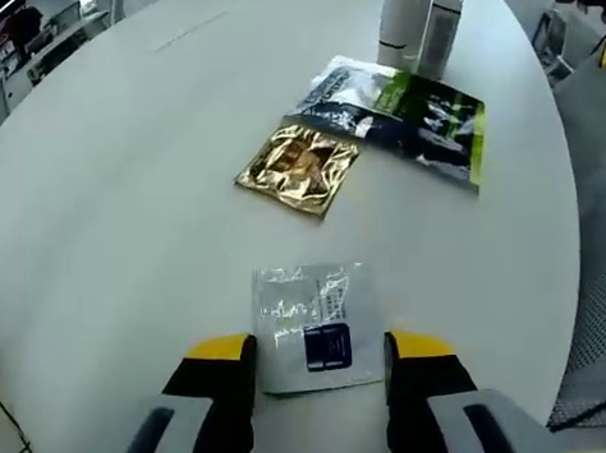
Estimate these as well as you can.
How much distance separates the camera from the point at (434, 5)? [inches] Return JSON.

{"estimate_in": 6.2}

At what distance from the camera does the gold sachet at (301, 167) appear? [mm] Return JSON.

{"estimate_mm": 173}

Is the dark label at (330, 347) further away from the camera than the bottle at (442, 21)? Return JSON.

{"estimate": false}

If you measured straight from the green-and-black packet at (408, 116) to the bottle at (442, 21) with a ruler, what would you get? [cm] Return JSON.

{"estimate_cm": 10.7}

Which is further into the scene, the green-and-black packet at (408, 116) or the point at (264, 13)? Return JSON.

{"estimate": "point at (264, 13)"}

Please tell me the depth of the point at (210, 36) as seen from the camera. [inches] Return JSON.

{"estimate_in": 12.3}

